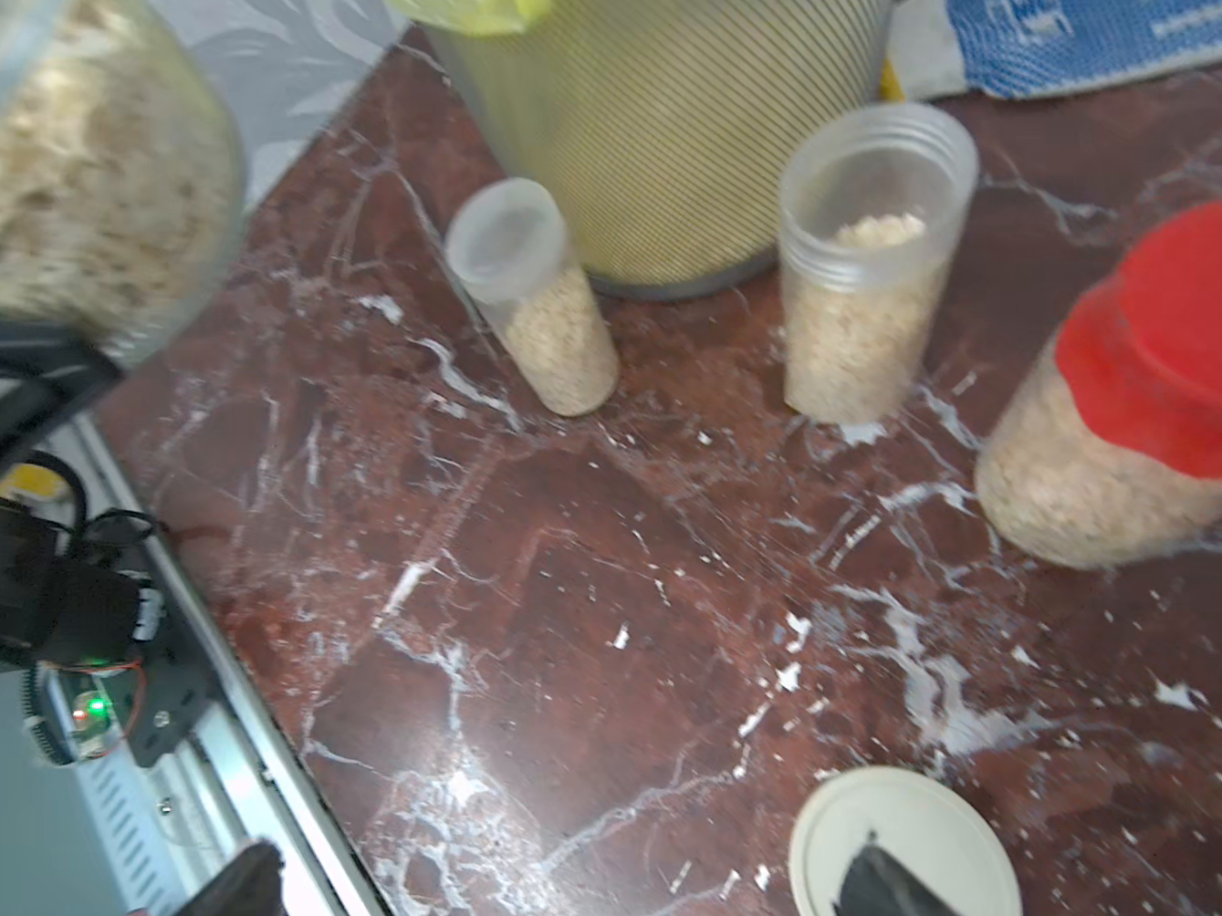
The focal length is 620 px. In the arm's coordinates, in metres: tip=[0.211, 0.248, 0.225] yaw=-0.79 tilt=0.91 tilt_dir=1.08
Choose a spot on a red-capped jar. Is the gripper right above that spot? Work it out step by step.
Red-capped jar: pixel (1219, 363)
Where the gripper would land: (724, 820)
Gap right in the picture ≈ 0.151 m
Gap up in the picture ≈ 0.108 m
Picture right, in the arm's axes = (cos(yaw), sin(yaw)) = (cos(-0.79), sin(-0.79)) = (0.704, -0.710)
Picture up, in the arm's axes = (-sin(yaw), cos(yaw)) = (0.710, 0.704)
Move = gap right · picture right + gap up · picture up = 0.151 · (0.704, -0.710) + 0.108 · (0.710, 0.704) = (0.183, -0.031) m
Goal = tip + move = (0.211, 0.248) + (0.183, -0.031) = (0.394, 0.217) m
Distance to move = √(0.183² + (-0.031)²) = 0.186 m
Lined up (within 0.02 m)? 0.186 ≥ 0.02, so no
